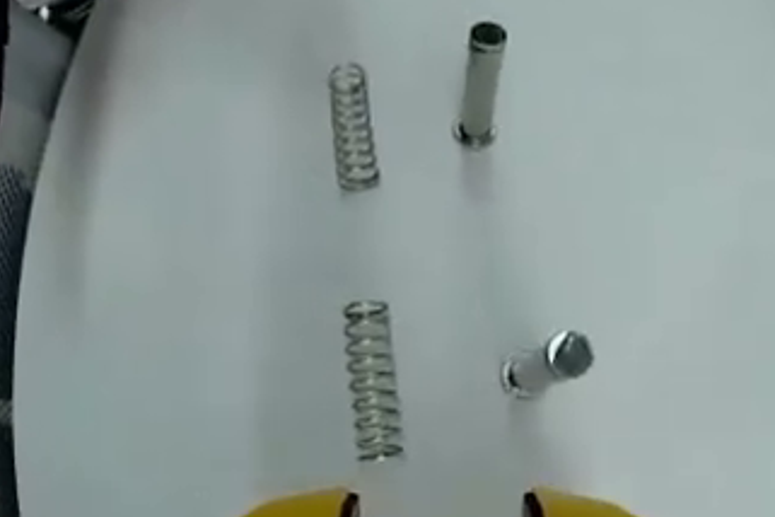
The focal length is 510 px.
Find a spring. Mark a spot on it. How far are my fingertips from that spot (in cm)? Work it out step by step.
Where the fingertips would meet: pixel (437, 510), depth ≈ 12.5 cm
Spring: pixel (368, 320), depth ≈ 17.4 cm
Ahead = object depth − fingertip depth = 17.4 − 12.5 = 4.9 cm
Right of the fingertips ≈ -2.3 cm
Down from the fingertips ≈ -4.7 cm
Total distance = √(ahead² + right² + down²) = √(4.9² + (-2.3)² + (-4.7)²) = 7.2 cm
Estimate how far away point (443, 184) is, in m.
0.19
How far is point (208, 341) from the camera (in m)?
0.17
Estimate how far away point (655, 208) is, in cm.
18.7
